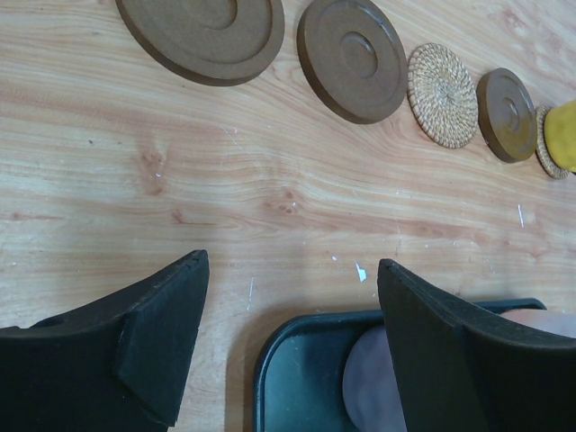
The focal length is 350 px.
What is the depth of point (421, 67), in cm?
33.1
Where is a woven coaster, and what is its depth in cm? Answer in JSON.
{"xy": [443, 99], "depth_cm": 34.2}
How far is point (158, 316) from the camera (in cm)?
9.7
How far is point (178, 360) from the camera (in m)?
0.114
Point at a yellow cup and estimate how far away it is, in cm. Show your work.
Position in the image: (561, 119)
Edge pixels: (560, 106), (560, 166)
Span in pixels = 166 - 106 = 60 px
Real span ≈ 7.4 cm
Distance = focal length · real span / span in pixels = 350 · 7.4 / 60 = 43.2 cm
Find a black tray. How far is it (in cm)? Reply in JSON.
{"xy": [301, 364], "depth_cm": 23.5}
